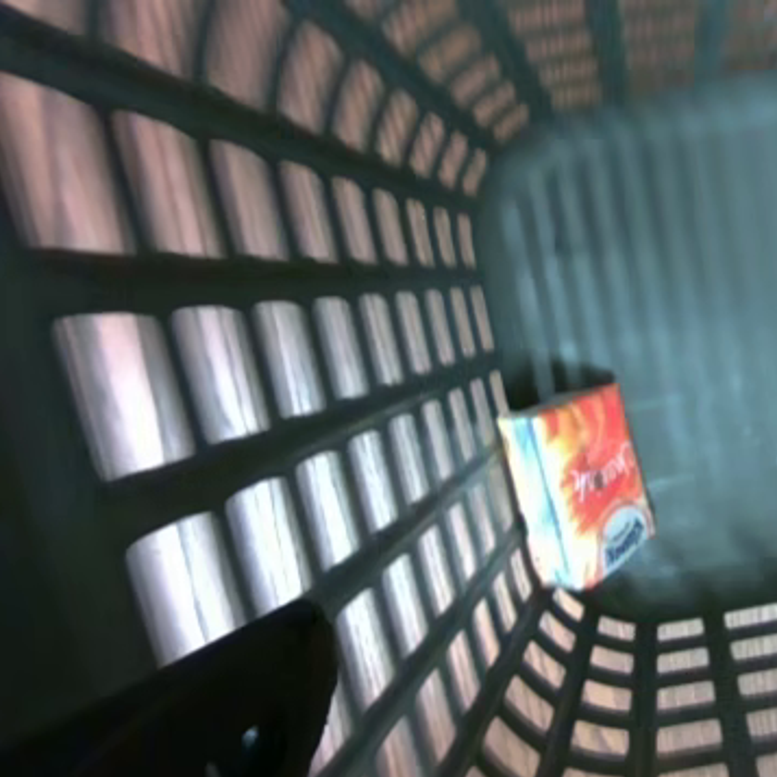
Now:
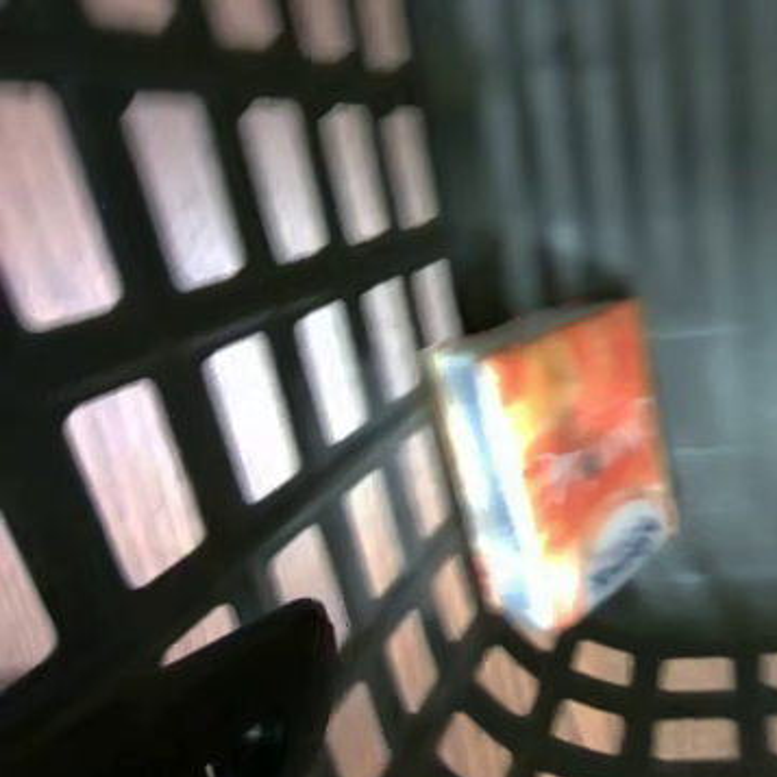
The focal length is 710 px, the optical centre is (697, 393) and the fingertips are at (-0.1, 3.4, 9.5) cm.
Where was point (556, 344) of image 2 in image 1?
[573, 407]
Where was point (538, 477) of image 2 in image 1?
[569, 486]
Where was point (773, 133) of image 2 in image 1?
[688, 279]
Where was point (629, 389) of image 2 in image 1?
[617, 436]
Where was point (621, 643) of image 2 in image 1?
[626, 617]
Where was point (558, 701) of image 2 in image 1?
[591, 645]
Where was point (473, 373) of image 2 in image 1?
[527, 426]
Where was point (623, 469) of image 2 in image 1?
[618, 485]
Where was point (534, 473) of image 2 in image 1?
[567, 483]
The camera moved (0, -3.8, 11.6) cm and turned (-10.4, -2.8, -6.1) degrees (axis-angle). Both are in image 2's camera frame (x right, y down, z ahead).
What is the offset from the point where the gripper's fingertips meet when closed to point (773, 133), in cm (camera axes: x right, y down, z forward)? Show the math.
Match in image 1: (688, 279)
Lens distortion: small
Without the rotation = (688, 279) rotated by (10.4, 2.8, 6.1) degrees = (743, 143)
Shift in x = 743 − 773 = -30 px
Pixels from centre = 743 − 697 = 46 px
Depth = (focal length × move right − pixels from centre × move ahead) / shift = (710 × 0 − 46 × 11.6) / (-30) = (0 − 533.6) / (-30) = -533.6 / (-30) = 17.8 cm
Right of the camera = (x − centre x) × depth / focal length = (773 − 697) × 17.8 / 710 = 1.9 cm
Down from the camera = (y − centre y) × depth / focal length = (133 − 393) × 17.8 / 710 = -6.5 cm
From the fingertips = (right, down, depth) − fingertips = (1.9, -6.5, 17.8) − (-0.1, 3.4, 9.5) = (2.0, -9.9, 8.3) cm
Between the fingers? no
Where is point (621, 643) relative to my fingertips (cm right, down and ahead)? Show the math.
Match in image 1: (626, 617)
Lens distortion: small
Without the rotation = (626, 617) rotated by (10.4, 2.8, 6.1) degrees = (647, 475)
Shift in y = 475 − 643 = -168 px
Pixels from centre = 475 − 393 = 82 px
Depth = (focal length × move down − pixels from centre × move ahead) / shift = (710 × (-3.8) − 82 × 11.6) / (-168) = (-2698 − 951.2) / (-168) = -3649.2 / (-168) = 21.7 cm
Right of the camera = (x − centre x) × depth / focal length = (621 − 697) × 21.7 / 710 = -2.3 cm
Down from the camera = (y − centre y) × depth / focal length = (643 − 393) × 21.7 / 710 = 7.6 cm
From the fingertips = (right, down, depth) − fingertips = (-2.3, 7.6, 21.7) − (-0.1, 3.4, 9.5) = (-2.2, 4.2, 12.2) cm
Between the fingers? no
